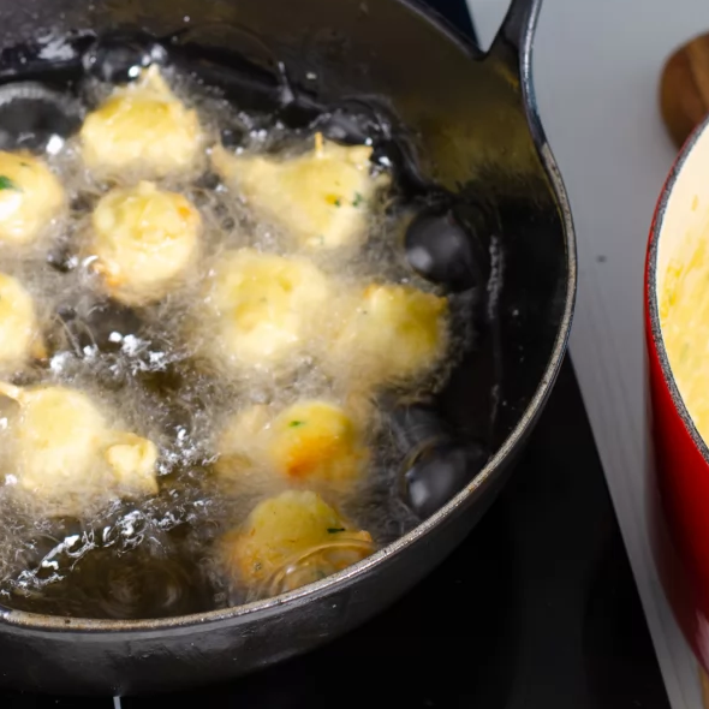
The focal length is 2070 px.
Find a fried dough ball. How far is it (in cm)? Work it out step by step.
Pixel: (308, 191)
Endpoints: (214, 170), (373, 206)
Span in the image = sqrt((373 - 214)^2 + (206 - 170)^2) = 163 px
Real span: about 5.0 cm
Depth = focal length * real span / span in the image = 2070 * 5.0 / 163 = 63.5 cm
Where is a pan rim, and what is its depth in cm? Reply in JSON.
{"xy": [209, 617], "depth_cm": 48.7}
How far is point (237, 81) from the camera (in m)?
0.678
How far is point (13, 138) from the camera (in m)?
0.666
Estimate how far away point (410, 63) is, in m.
0.643
